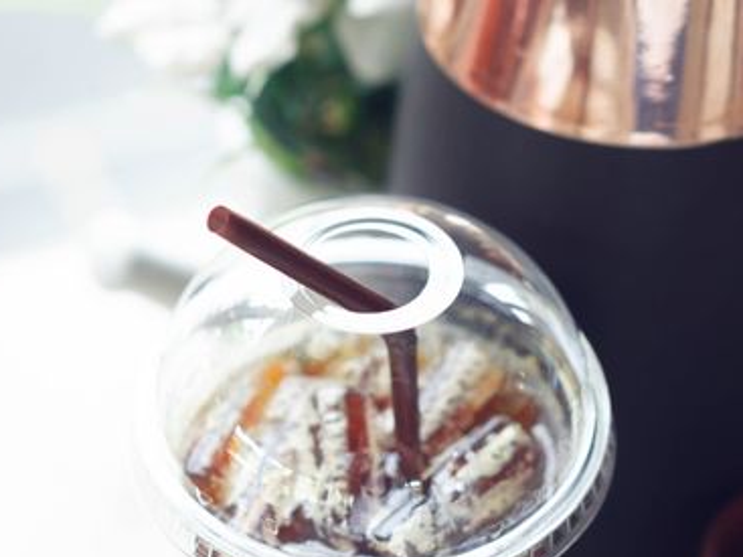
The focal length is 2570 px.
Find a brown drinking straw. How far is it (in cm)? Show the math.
Pixel: (345, 300)
Edges: (225, 207), (422, 466)
Apparent span = sqrt((422 - 225)^2 + (466 - 207)^2) = 325 px
Physical span ≈ 6.7 cm
Depth = focal length * physical span / apparent span = 2570 * 6.7 / 325 = 53.0 cm
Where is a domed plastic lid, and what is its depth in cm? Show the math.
Pixel: (339, 420)
Edges: (144, 440), (606, 400)
Apparent span = sqrt((606 - 144)^2 + (440 - 400)^2) = 464 px
Physical span ≈ 10.0 cm
Depth = focal length * physical span / apparent span = 2570 * 10.0 / 464 = 55.4 cm
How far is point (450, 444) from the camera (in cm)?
55.3
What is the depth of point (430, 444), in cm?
55.3
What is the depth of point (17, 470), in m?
0.687
